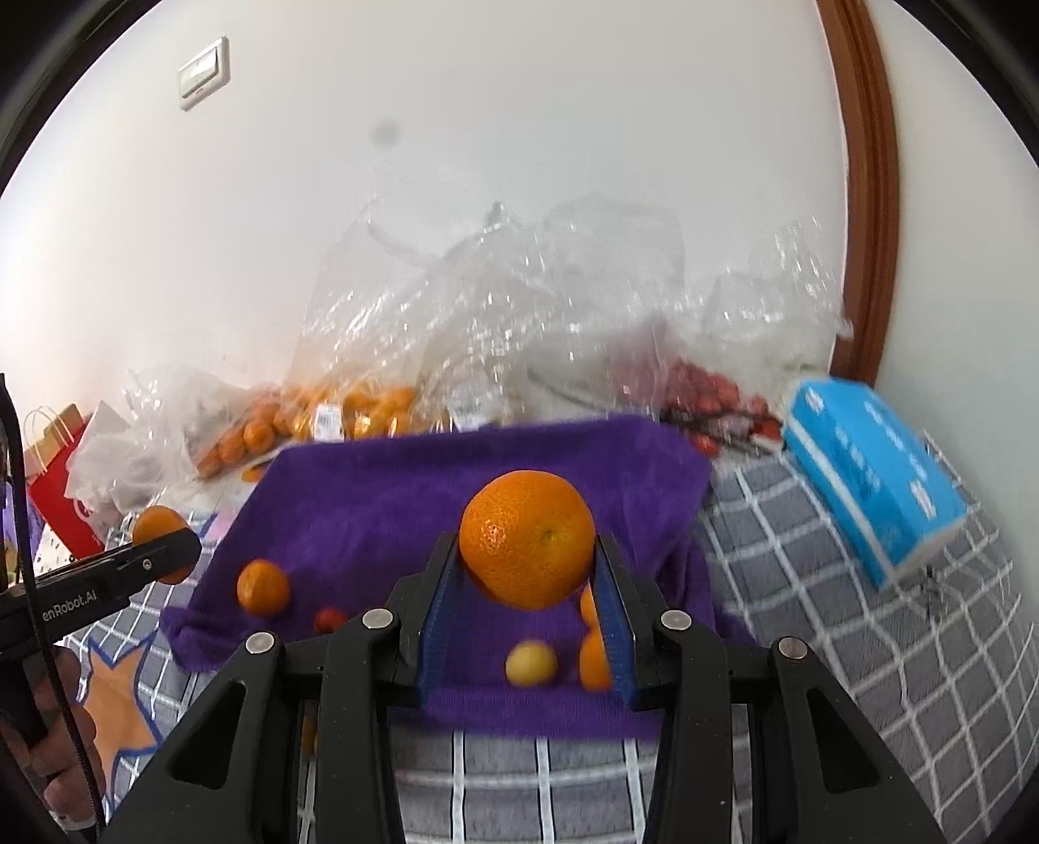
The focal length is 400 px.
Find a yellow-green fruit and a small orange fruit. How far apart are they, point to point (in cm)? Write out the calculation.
Yellow-green fruit: at (532, 663), depth ≈ 17.3 cm
Small orange fruit: at (528, 528), depth ≈ 10.2 cm
Offset in the image plane ≈ 8.5 cm
Depth offset = 17.3 − 10.2 = 7.1 cm
Straight-line distance = √(offset in the image plane² + depth offset²) = √(8.5² + 7.1²) = 11.1 cm
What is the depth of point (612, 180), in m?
0.34
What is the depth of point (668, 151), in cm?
31.5
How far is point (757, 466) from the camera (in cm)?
26.9
